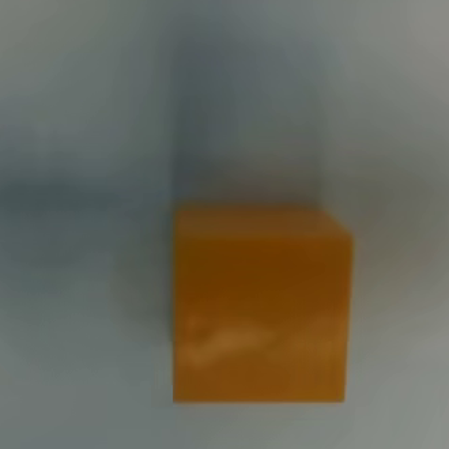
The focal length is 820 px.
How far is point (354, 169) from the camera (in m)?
0.216
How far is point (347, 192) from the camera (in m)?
0.217
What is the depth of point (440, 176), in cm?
21.7
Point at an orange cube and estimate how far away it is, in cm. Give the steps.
Position in the image: (261, 304)
Edges: (173, 303), (350, 303)
Span in pixels = 350 - 173 = 177 px
Physical span ~ 4.0 cm
Depth = focal length * physical span / span in pixels = 820 * 4.0 / 177 = 18.5 cm
